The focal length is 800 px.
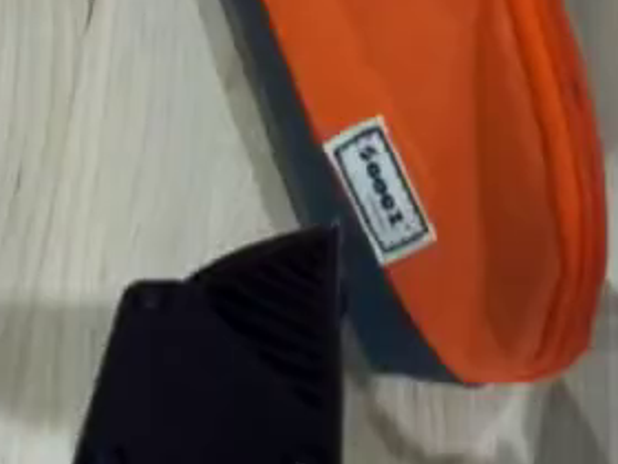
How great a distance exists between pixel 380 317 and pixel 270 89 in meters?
0.083

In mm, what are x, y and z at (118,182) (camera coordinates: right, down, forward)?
(-59, -15, 251)

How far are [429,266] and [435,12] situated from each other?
6.5 centimetres

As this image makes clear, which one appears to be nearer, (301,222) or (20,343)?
(20,343)

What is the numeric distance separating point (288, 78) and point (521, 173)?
93 mm

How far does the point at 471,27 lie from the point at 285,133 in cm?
8.6

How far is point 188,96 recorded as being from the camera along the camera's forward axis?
0.261 m

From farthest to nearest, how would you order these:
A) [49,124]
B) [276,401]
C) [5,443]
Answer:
[49,124], [5,443], [276,401]

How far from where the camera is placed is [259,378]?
128mm

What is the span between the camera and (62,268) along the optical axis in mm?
243

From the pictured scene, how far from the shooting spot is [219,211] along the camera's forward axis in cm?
25.5

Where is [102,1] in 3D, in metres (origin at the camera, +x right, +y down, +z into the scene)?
(-0.067, -0.075, 0.262)

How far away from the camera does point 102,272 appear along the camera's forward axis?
0.244 metres

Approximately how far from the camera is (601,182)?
0.185m

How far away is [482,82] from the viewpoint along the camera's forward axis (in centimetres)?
18.8

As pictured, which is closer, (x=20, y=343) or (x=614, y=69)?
(x=20, y=343)

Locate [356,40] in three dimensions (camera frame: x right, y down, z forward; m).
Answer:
(0.013, -0.051, 0.213)

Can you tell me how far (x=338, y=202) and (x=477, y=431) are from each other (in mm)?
87

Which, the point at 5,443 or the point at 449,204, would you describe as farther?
the point at 5,443

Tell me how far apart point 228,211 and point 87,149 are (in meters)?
0.047

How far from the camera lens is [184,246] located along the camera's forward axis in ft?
0.822

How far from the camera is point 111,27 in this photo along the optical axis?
0.855 feet

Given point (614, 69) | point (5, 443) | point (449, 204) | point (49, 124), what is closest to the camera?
point (449, 204)
